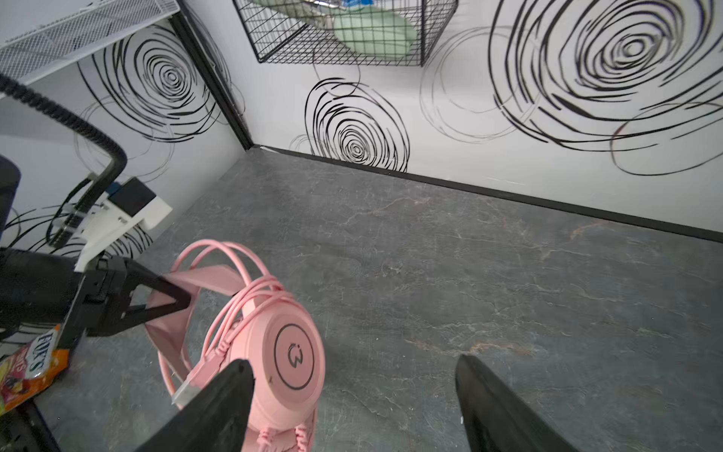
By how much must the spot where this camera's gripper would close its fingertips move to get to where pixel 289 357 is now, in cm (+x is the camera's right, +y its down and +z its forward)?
(-5.5, 5.8, 12.6)

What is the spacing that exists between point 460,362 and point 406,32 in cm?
32.6

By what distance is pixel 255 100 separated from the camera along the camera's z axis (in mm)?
762

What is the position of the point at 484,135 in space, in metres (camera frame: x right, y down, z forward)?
(0.259, -0.165, 0.497)

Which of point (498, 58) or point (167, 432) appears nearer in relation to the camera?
point (167, 432)

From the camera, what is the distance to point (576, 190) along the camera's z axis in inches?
18.76

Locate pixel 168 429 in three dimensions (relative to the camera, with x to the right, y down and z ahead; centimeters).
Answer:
(-4.5, 4.7, 6.2)

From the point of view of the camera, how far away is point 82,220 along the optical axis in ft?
0.79

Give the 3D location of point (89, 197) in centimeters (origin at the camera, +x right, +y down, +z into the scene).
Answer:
(-24.8, -2.5, 23.7)

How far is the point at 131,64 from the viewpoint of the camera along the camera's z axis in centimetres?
59.5

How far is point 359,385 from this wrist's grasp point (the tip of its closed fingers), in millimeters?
324

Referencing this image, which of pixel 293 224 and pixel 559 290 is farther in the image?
pixel 293 224

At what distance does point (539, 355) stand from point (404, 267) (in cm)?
22.3

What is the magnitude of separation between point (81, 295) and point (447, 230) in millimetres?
507

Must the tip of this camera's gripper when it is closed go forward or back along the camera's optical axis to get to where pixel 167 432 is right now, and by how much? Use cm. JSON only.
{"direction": "back", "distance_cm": 3.4}

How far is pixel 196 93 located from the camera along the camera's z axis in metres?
0.73

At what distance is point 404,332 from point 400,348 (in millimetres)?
23

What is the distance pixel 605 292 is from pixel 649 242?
127 millimetres

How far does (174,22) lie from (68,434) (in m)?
0.83

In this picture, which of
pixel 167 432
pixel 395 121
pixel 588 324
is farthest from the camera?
pixel 395 121

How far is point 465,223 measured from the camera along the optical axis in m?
0.50

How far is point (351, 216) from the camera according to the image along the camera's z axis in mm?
572

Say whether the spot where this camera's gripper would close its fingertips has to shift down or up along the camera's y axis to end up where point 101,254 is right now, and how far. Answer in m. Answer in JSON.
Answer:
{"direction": "up", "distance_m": 0.023}

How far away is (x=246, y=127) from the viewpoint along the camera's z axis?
869mm

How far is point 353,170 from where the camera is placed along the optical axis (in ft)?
2.19

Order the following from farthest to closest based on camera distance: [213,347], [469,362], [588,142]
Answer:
[588,142], [213,347], [469,362]

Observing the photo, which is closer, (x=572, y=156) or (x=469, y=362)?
(x=469, y=362)
